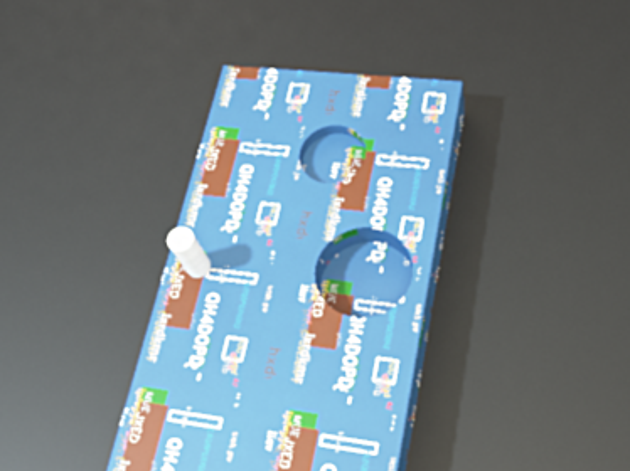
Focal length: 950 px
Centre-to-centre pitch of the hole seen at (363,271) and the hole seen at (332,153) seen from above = 2.2 inches
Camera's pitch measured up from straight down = 28 degrees
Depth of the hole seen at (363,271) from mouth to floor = 0.5 inches
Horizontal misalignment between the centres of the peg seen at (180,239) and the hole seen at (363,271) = 2.6 inches
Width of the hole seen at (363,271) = 1.5 inches
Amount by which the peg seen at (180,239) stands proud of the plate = 1.0 inches
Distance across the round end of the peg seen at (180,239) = 0.4 inches
